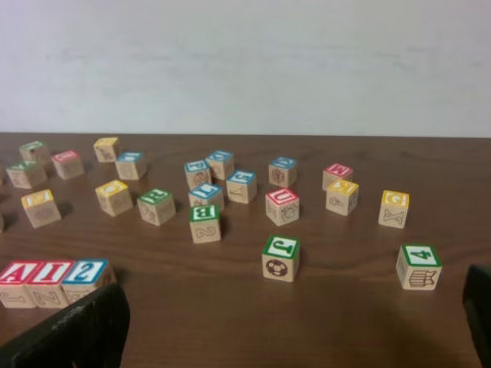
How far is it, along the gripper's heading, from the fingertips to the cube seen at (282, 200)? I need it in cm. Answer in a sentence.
The remaining forward travel before the fingers are even with the cube seen at (282, 200) is 27 cm.
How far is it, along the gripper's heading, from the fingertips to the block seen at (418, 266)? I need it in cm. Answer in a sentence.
The remaining forward travel before the fingers are even with the block seen at (418, 266) is 17 cm.
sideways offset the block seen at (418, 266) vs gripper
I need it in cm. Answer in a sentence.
To be in line with the block seen at (418, 266), the fingertips should slide 12 cm to the right.
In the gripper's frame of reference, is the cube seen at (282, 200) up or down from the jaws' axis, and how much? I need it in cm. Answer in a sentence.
The TCP, moving up or down in the gripper's frame to center on the cube seen at (282, 200), needs to go 11 cm down.
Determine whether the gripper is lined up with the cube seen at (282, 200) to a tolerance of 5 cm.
No.
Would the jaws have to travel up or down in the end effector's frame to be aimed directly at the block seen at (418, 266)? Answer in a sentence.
In the tool frame, pointing straight at the block seen at (418, 266) requires the gripper to move down.
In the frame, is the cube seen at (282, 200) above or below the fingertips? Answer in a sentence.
The cube seen at (282, 200) appears above the fingertips in the frame.
